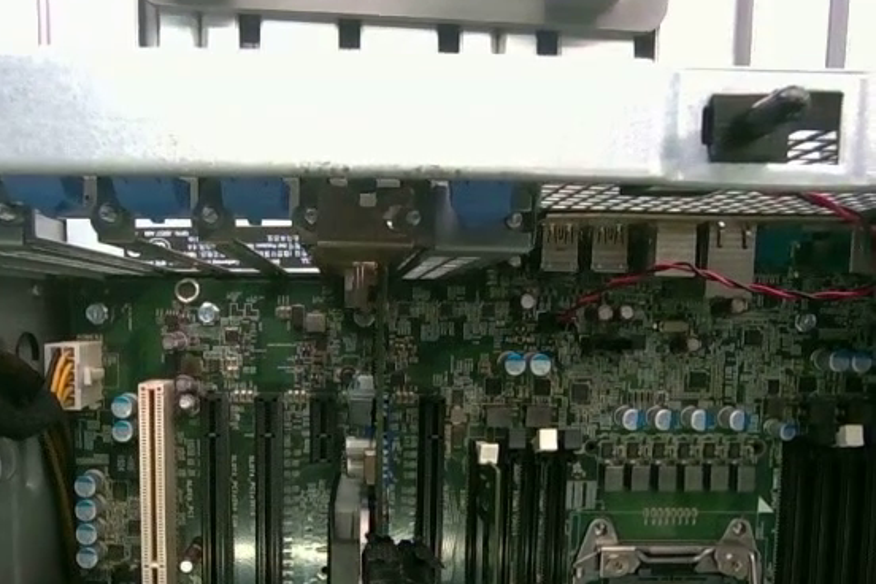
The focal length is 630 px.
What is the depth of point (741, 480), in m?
0.241
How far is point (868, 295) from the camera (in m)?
0.240
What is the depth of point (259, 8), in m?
0.241
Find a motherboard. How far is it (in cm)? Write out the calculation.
Location: (564, 426)
Opposite edges: (78, 455), (810, 455)
Size in the image = 810 - 78 = 732 px
True size ≈ 28.2 cm
Distance from the camera = focal length · true size / size in the image = 630 · 28.2 / 732 = 24.3 cm
